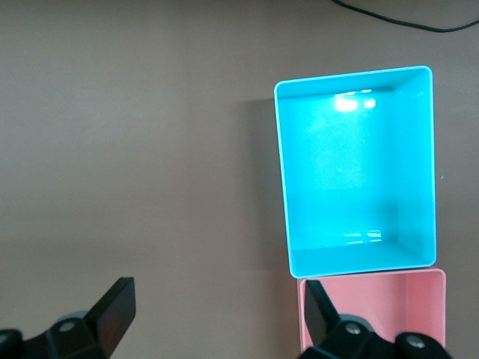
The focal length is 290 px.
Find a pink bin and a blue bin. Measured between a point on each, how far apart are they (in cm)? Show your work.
Pink bin: pixel (400, 301), depth ≈ 57.9 cm
Blue bin: pixel (356, 131), depth ≈ 54.7 cm
Difference in the image plane ≈ 35.2 cm
Depth difference = 57.9 − 54.7 = 3.2 cm
Distance = √(difference in the image plane² + depth difference²) = √(35.2² + 3.2²) = 35.3 cm
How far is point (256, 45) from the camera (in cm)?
53.4
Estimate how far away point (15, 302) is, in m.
0.598
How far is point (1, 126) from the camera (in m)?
0.561
